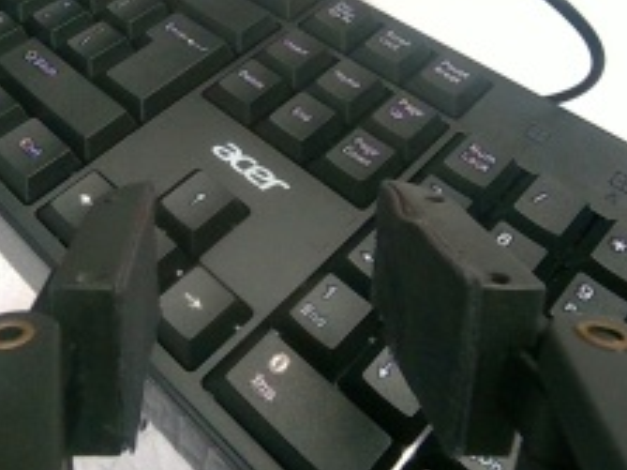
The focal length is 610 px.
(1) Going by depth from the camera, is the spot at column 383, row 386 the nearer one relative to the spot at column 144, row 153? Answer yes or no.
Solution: Yes
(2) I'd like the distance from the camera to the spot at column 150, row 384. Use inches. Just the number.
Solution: 5.1
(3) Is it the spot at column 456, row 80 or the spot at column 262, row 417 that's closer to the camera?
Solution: spot at column 262, row 417
